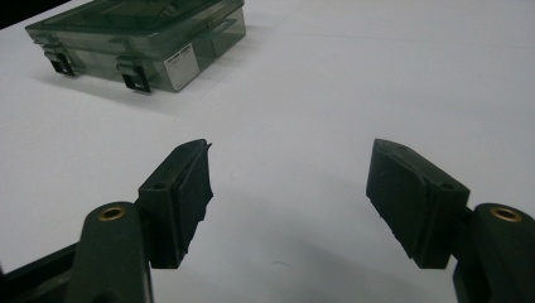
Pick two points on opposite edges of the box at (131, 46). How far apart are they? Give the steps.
True size: about 19.5 cm
Endpoints: (41, 46), (231, 46)
Apparent size = 231 - 41 = 190 px
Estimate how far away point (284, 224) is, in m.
0.14
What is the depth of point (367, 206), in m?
0.14
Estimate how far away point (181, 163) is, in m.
0.08
